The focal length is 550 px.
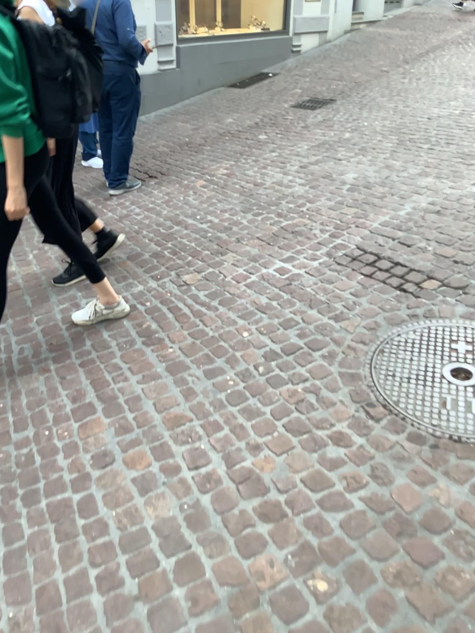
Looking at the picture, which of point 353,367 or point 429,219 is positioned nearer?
point 353,367

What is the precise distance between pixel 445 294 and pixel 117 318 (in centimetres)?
164

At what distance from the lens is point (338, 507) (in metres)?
1.72

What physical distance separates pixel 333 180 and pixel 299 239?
110 centimetres

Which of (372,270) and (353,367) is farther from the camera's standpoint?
(372,270)

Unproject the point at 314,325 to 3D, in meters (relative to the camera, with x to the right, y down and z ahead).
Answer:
(0.37, 0.04, 2.60)

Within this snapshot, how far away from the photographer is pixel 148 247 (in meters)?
3.52

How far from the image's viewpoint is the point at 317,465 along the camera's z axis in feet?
6.13

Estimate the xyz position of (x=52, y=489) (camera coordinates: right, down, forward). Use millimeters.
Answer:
(-627, 586, 1868)

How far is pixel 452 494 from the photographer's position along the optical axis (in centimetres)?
173

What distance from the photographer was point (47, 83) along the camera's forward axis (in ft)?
6.63

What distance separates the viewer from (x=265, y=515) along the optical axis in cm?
171

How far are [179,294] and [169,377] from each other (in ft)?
2.37

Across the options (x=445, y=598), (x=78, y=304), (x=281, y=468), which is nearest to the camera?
(x=445, y=598)

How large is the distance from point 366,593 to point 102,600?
718 millimetres

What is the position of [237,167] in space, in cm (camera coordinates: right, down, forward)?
(0, -131, 481)

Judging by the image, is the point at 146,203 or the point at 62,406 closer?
the point at 62,406

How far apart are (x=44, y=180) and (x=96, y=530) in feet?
4.51

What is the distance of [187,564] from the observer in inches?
62.4

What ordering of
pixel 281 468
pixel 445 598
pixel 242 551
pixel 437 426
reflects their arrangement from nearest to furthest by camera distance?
pixel 445 598
pixel 242 551
pixel 281 468
pixel 437 426

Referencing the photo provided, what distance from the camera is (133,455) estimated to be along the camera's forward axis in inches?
77.4

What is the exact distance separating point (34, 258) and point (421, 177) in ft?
9.27

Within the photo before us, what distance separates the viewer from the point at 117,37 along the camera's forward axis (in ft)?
12.9
